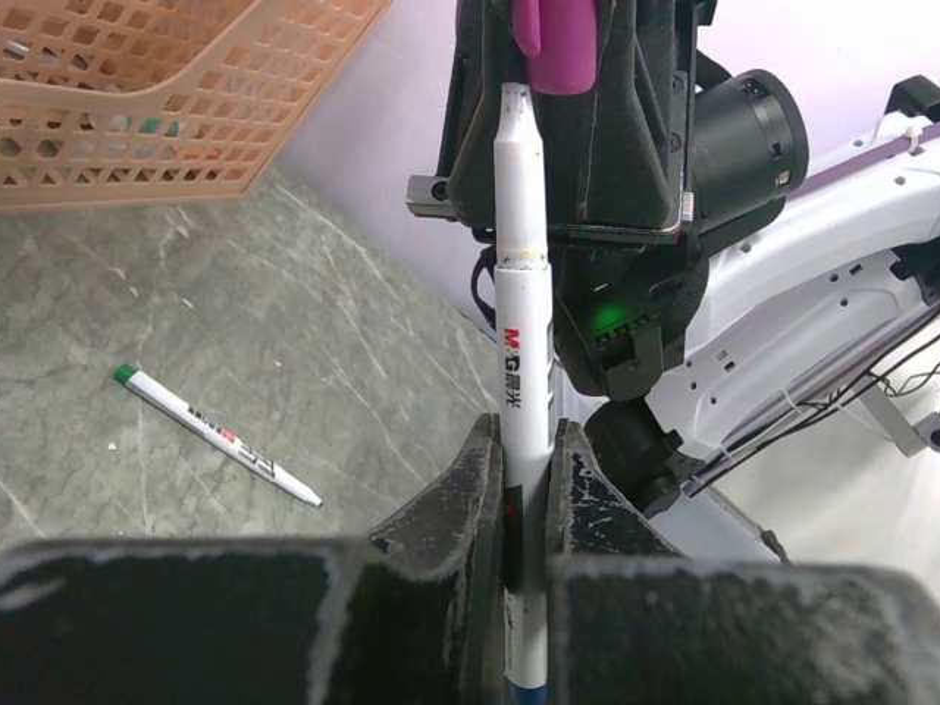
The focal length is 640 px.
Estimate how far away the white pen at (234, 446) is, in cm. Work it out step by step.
Actual span ≈ 13.0 cm
Opposite edges: (117, 368), (320, 504)
Apparent span = √((320 - 117)² + (504 - 368)²) = 244 px
Depth = focal length · actual span / apparent span = 640 · 13.0 / 244 = 34.1 cm
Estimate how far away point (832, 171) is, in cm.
33.6
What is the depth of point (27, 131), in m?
0.32
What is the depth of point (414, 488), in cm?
45.8
